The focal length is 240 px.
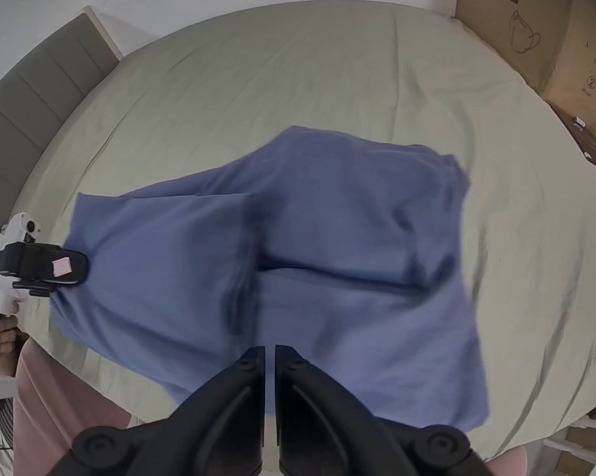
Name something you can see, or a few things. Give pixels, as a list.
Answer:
- big cardboard box [544,18]

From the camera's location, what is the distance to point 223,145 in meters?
0.26

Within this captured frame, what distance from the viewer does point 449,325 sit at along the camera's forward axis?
152 mm

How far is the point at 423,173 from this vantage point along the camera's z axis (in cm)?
19.9

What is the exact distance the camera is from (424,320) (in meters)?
0.15

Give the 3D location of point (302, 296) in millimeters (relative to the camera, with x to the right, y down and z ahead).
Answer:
(4, 39, 158)

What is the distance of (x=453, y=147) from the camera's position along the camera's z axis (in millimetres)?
226

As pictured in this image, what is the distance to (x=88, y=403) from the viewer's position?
145mm

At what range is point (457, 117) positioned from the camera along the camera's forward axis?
0.25m

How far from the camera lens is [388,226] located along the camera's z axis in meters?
0.17

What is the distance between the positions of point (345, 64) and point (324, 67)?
0.04m

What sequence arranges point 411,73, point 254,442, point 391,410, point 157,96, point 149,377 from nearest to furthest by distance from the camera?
point 254,442, point 391,410, point 149,377, point 411,73, point 157,96

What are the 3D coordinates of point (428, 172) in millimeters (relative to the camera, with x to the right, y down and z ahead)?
(124, -62, 200)

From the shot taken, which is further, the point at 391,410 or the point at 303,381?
the point at 391,410

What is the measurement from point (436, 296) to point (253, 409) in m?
0.15

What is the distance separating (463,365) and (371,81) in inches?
14.08

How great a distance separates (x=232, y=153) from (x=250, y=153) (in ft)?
0.08
